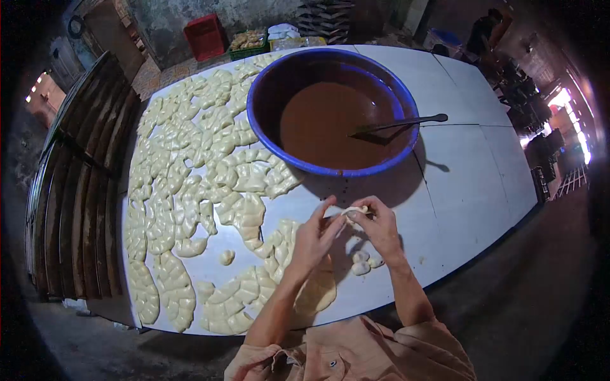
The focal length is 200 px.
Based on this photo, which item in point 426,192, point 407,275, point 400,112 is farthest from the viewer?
point 426,192

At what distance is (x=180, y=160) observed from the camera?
0.519 metres

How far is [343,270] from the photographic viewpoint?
0.445 meters

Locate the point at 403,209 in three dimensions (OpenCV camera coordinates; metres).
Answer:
(0.271, 0.048, 0.492)

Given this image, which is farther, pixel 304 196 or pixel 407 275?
pixel 304 196

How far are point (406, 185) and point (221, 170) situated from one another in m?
0.528

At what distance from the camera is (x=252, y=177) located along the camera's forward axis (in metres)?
0.500

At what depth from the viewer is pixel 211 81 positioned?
0.613 m

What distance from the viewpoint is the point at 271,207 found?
0.485m

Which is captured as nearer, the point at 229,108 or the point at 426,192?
the point at 426,192

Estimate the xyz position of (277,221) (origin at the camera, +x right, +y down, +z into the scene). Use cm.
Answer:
(-6.7, 7.2, 47.6)

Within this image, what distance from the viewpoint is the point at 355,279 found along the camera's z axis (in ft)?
1.436

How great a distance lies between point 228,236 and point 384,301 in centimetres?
43.7

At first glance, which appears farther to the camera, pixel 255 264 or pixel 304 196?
pixel 304 196

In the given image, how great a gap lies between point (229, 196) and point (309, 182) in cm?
21.1

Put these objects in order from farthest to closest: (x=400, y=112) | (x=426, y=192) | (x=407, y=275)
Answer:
(x=426, y=192), (x=400, y=112), (x=407, y=275)

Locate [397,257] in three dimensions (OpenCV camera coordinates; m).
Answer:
(0.170, 0.122, 0.318)

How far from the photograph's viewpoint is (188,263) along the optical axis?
43.0 cm

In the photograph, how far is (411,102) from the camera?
0.425 m

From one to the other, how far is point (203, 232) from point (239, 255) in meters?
0.118

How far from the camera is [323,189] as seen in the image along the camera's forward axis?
19.67 inches

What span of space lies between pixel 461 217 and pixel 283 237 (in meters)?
0.566

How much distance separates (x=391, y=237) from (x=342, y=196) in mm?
199
